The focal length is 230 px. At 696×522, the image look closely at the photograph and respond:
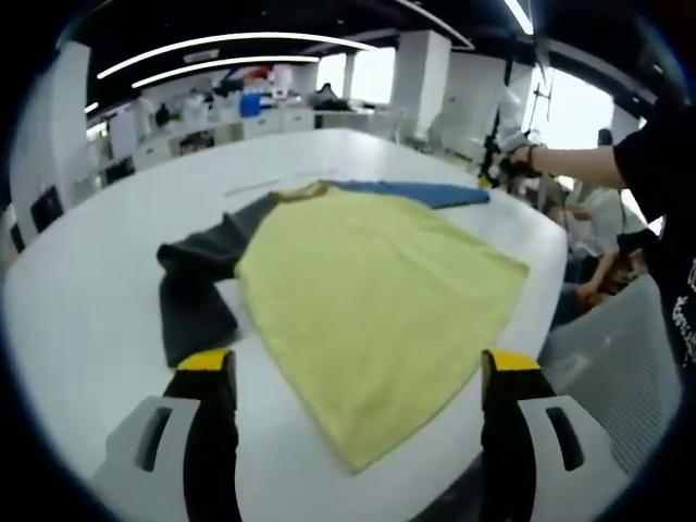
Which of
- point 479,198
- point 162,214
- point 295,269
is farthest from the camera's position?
point 479,198

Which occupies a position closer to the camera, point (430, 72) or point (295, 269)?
point (295, 269)

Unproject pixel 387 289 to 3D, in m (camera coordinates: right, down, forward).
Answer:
(0.035, 0.037, 0.256)

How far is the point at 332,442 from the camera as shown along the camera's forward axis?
0.130 m

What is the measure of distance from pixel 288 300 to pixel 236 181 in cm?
39.7

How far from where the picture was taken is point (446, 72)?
3.152 metres

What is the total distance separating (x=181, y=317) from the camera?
0.617 ft

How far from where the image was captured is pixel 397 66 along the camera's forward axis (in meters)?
3.351

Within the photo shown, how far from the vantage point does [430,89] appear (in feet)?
10.737

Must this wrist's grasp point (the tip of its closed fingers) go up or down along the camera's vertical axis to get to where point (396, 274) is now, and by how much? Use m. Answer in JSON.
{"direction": "up", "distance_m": 0.029}

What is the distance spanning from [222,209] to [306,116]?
2253 millimetres

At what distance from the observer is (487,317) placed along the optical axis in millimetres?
233

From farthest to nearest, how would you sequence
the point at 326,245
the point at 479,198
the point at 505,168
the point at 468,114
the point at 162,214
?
1. the point at 468,114
2. the point at 479,198
3. the point at 505,168
4. the point at 162,214
5. the point at 326,245

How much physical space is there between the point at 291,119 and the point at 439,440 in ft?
8.429

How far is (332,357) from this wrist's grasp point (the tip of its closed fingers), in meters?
0.077

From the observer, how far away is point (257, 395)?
15.1 centimetres

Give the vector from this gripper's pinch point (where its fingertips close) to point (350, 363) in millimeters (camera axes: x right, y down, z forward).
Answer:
(-3, 42, 60)

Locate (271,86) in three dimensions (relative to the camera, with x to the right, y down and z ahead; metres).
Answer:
(-2.178, -4.334, 4.425)

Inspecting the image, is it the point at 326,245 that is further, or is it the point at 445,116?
the point at 445,116

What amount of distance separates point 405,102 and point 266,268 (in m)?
4.602

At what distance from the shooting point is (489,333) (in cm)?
21.6

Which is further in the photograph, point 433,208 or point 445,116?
point 445,116

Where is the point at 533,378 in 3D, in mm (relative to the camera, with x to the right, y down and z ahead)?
(70, 49, 62)

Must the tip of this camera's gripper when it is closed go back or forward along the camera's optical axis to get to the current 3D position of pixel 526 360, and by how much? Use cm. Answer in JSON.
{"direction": "back", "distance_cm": 4.9}

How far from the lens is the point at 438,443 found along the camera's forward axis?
0.129 metres

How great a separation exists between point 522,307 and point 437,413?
7.64 inches

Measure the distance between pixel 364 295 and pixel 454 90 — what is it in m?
5.146
